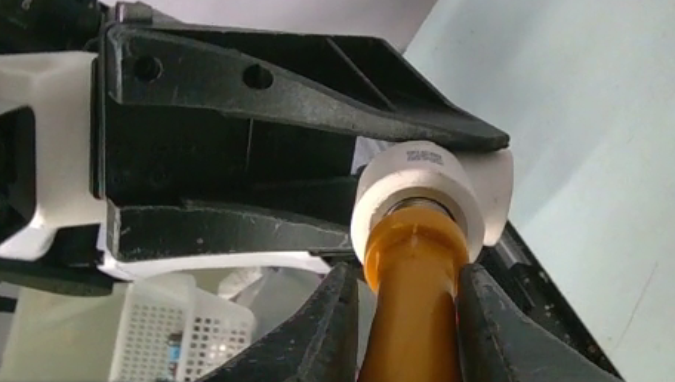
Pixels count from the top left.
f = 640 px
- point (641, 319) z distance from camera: 41.5 cm
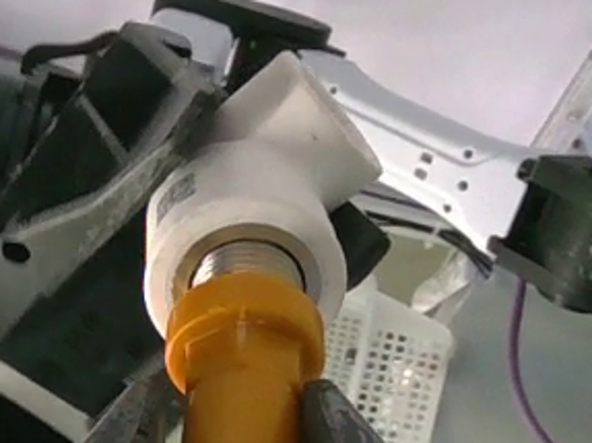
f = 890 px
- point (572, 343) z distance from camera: 70.2 cm
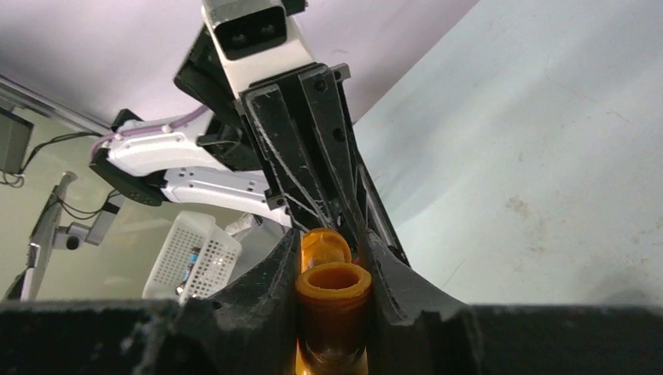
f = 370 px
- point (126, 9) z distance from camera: 61.5 cm
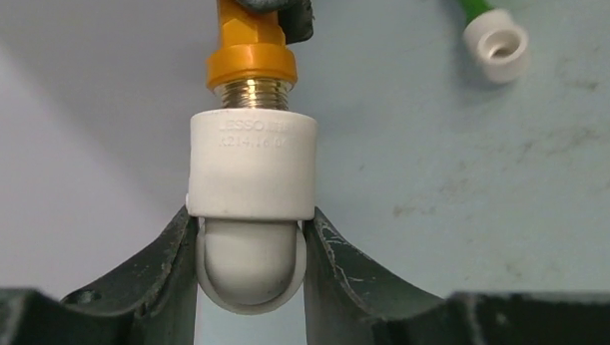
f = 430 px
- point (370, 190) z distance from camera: 48.2 cm
